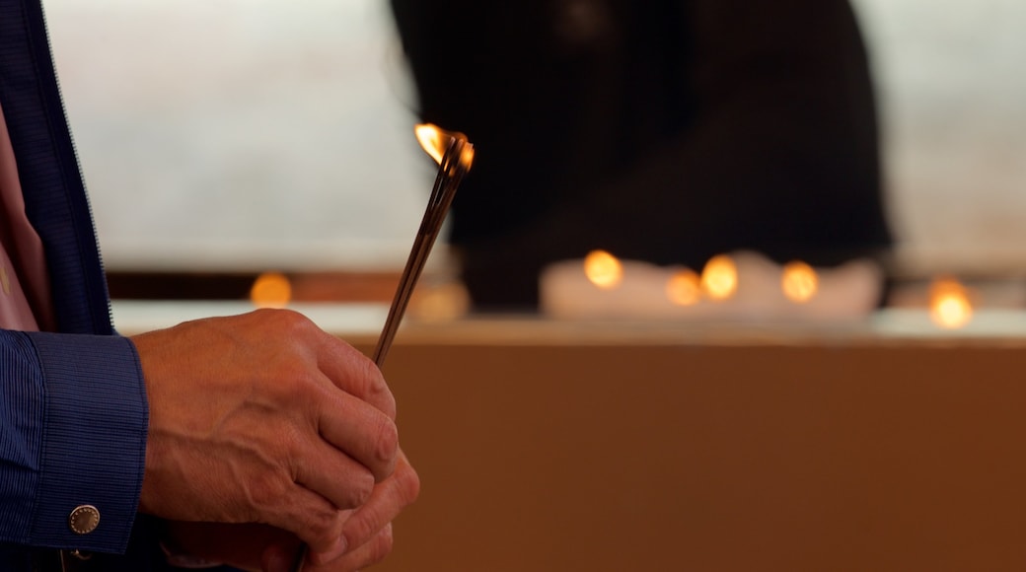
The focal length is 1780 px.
How far back from the lens is the jacket cuff at (89, 441) (centimeters)? Reply in plain English.
Answer:
The jacket cuff at (89, 441) sits about 80.5 cm away.
depth of pixel (221, 420)
In centimeters, please. Reply in plain English.
Answer:
About 82.6 cm from the camera.
Is the separation between pixel (291, 420) and the camera under 52 cm?
Answer:
Nope
The jacket cuff at (89, 441) is how far from pixel (23, 375) (centimeters)? Reply in plain English.
Answer:
Looks like 4.2 cm.
